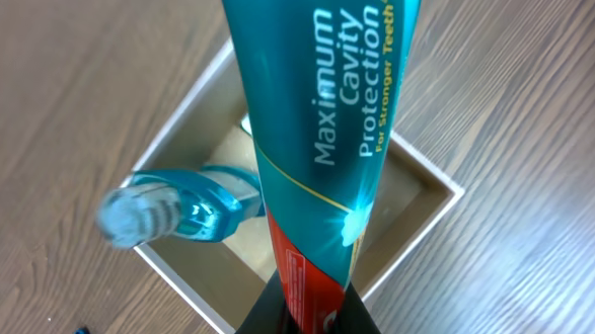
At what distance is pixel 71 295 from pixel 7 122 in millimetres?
217

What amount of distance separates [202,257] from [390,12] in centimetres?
28.8

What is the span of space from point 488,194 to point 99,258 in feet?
1.359

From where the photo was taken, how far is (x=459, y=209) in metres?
0.301

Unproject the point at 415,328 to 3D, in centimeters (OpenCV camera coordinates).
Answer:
(11.4, 15.6, 31.2)

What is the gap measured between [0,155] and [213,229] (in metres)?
0.364

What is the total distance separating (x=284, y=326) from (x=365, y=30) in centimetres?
5.8

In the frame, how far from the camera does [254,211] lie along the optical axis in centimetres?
28.0

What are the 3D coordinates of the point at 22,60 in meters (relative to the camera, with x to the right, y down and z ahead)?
(-0.321, -0.125, 0.392)

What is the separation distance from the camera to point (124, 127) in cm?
36.7

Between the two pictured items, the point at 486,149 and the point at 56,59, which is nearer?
the point at 486,149

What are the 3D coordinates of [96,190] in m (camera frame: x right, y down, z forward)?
(-0.226, 0.027, 0.376)

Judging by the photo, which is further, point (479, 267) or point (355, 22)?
point (479, 267)

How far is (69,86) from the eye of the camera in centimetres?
38.0

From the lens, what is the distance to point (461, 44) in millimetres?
296

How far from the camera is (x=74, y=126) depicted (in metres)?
0.380

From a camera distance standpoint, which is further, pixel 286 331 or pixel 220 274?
pixel 220 274

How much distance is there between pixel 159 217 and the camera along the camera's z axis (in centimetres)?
17.4

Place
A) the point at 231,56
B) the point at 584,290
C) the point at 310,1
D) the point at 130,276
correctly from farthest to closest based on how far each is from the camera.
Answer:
the point at 130,276 > the point at 584,290 > the point at 231,56 > the point at 310,1

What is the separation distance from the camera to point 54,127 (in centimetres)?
38.5

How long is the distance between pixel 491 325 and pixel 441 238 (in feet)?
0.302

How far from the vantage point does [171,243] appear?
282mm

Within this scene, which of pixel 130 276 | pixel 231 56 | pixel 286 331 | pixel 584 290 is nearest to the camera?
pixel 286 331
